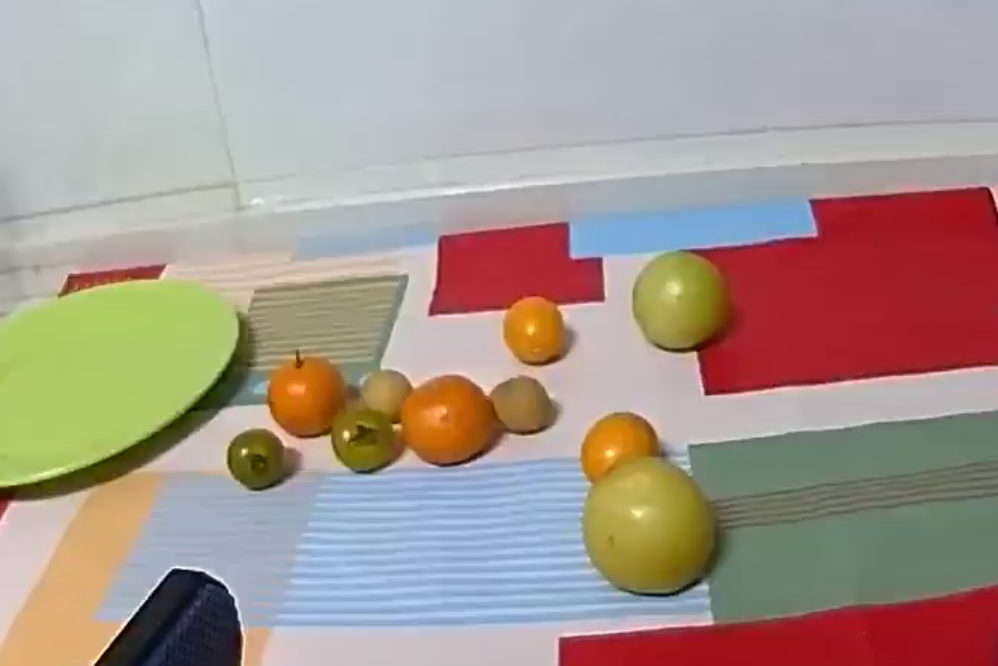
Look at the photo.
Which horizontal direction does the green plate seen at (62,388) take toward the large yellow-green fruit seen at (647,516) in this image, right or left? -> Right
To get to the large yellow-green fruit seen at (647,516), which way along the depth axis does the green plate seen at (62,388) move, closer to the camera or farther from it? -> Closer
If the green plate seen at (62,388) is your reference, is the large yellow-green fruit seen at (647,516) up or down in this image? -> Down
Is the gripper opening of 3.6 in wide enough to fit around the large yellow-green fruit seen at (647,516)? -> Yep
